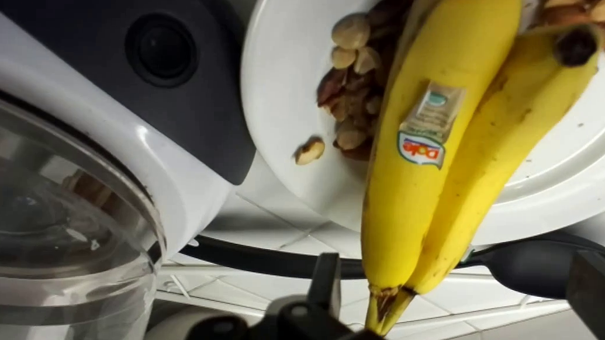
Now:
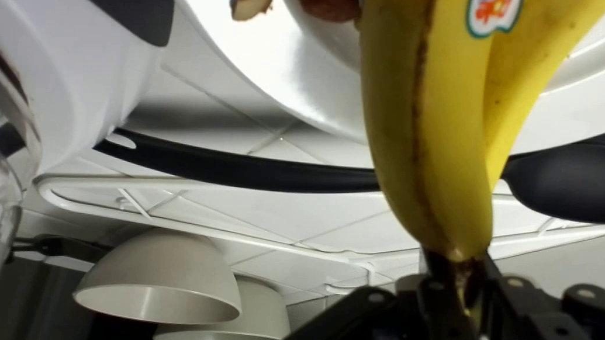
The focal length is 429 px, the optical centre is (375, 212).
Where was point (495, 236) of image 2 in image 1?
[483, 310]
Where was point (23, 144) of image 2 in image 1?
[163, 254]
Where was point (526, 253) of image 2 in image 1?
[514, 322]
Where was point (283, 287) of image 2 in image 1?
out of view
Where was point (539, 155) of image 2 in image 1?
[510, 247]
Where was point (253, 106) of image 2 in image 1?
[295, 215]
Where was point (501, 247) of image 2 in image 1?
[489, 320]
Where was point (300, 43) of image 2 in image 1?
[337, 179]
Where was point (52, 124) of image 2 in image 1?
[170, 237]
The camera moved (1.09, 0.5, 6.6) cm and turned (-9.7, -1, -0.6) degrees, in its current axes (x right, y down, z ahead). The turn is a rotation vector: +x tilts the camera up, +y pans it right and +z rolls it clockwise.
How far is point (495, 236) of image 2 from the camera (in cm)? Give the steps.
Match in image 1: (483, 310)
Lens distortion: small
With the camera's turn undone = (483, 310) rotated by (9.7, 1, 0.6) degrees = (488, 237)
Disparity in x = 488 - 495 = -7 px, too small to triangulate
Depth ~ 35.9 cm
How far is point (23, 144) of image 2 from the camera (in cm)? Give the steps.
Match in image 1: (163, 254)
Lens distortion: small
With the camera's turn undone = (163, 254) rotated by (9.7, 1, 0.6) degrees = (173, 179)
Disparity in x = 173 - 23 = 150 px
Pixels from centre = 173 - 375 = -202 px
Depth = (focal length * move right - pixels from centre * move ahead) / disparity = (429 * 1.09 - (-202) * 6.6) / 150 = (467.61 - (-1333.2)) / 150 = 1800.81 / 150 = 12.0 cm
